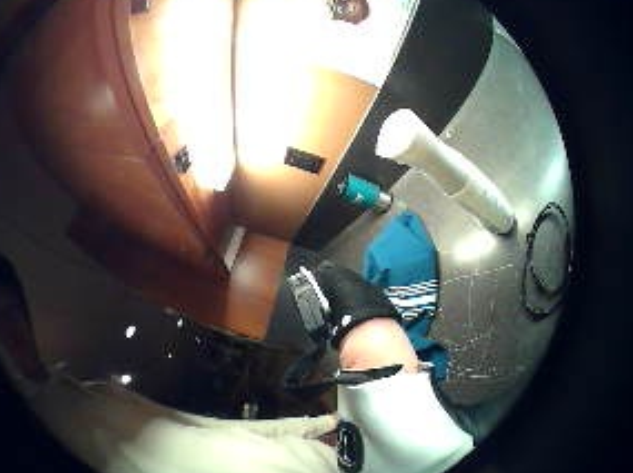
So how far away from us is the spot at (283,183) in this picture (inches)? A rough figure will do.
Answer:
27
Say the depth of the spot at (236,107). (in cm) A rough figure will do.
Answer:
39
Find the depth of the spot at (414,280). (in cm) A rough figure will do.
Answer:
34
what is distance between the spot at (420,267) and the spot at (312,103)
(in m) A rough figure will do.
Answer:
0.48
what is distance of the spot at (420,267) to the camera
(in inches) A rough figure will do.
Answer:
14
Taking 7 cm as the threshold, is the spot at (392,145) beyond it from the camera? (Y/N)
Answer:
Y.
